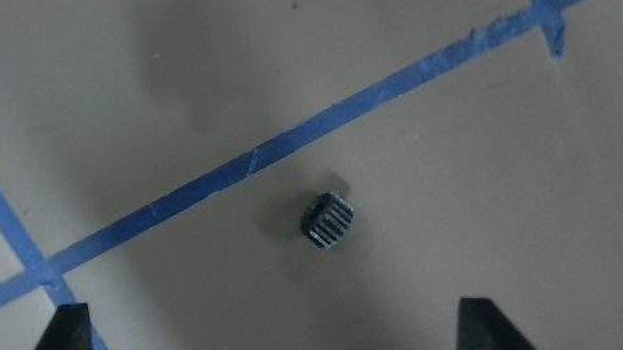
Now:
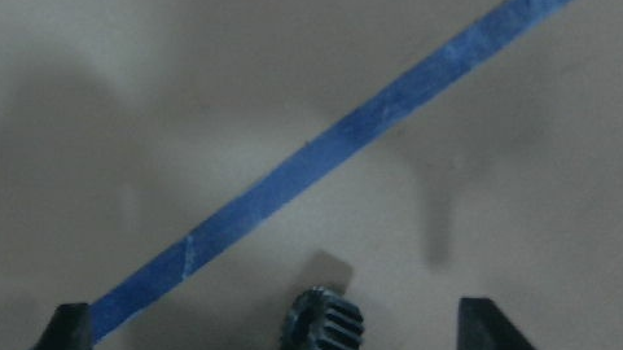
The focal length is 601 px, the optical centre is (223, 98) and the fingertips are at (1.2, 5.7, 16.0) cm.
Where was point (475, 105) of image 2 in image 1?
[435, 99]
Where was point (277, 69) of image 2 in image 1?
[322, 58]
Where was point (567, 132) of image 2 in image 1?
[490, 125]
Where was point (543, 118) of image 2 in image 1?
[475, 114]
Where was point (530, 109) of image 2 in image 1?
[467, 107]
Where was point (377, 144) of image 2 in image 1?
[374, 113]
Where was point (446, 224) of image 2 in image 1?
[410, 168]
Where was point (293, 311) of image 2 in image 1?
[312, 204]
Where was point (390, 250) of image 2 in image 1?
[373, 178]
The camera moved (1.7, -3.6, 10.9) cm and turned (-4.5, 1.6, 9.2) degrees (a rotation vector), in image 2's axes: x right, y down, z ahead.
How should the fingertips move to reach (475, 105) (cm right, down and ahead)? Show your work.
Same point in image 1: (435, 99)
Lens distortion: small
Without the rotation = (435, 99) rotated by (4.5, -1.6, -9.2) degrees = (411, 20)
Parallax in y = 20 - 105 = -85 px
Pixels from centre = 20 - 98 = -78 px
Depth = (focal length * move down - pixels from centre * move ahead) / parallax = (601 * (-3.6) - (-78) * 10.9) / (-85) = (-2163.6 - (-850.2)) / (-85) = -1313.4 / (-85) = 15.5 cm
Right of the camera = (x - centre x) * depth / focal length = (475 - 223) * 15.5 / 601 = 6.5 cm
Down from the camera = (y - centre y) * depth / focal length = (105 - 98) * 15.5 / 601 = 0.2 cm
From the fingertips = (right, down, depth) - fingertips = (6.5, 0.2, 15.5) - (1.2, 5.7, 16.0) = (5.3, -5.5, -0.5) cm
Between the fingers? no
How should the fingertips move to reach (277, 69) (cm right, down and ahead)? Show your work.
Same point in image 1: (322, 58)
Lens distortion: small
Without the rotation = (322, 58) rotated by (4.5, -1.6, -9.2) degrees = (294, -3)
Parallax in y = -3 - 69 = -72 px
Pixels from centre = -3 - 98 = -101 px
Depth = (focal length * move down - pixels from centre * move ahead) / parallax = (601 * (-3.6) - (-101) * 10.9) / (-72) = (-2163.6 - (-1100.9)) / (-72) = -1062.7 / (-72) = 14.8 cm
Right of the camera = (x - centre x) * depth / focal length = (277 - 223) * 14.8 / 601 = 1.3 cm
Down from the camera = (y - centre y) * depth / focal length = (69 - 98) * 14.8 / 601 = -0.7 cm
From the fingertips = (right, down, depth) - fingertips = (1.3, -0.7, 14.8) - (1.2, 5.7, 16.0) = (0.1, -6.4, -1.2) cm
Between the fingers? no
